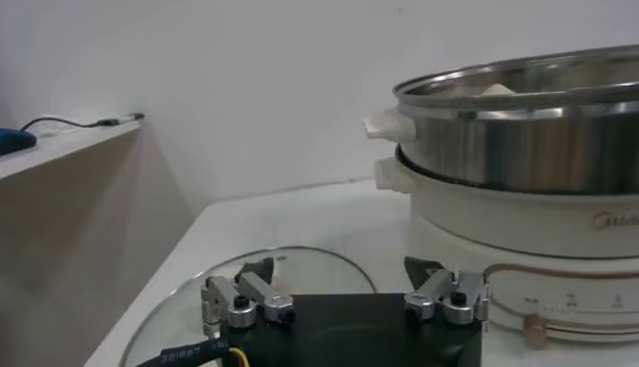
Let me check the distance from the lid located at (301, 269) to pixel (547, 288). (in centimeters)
Roughly 28.1 cm
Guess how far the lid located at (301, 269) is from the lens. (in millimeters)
Roughly 446 mm
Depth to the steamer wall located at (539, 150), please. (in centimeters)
Roughly 22.9 cm
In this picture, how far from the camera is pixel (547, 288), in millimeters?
Roughly 264 mm
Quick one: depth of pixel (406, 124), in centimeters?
Roughly 31.2 cm
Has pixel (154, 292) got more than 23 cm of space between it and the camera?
Yes
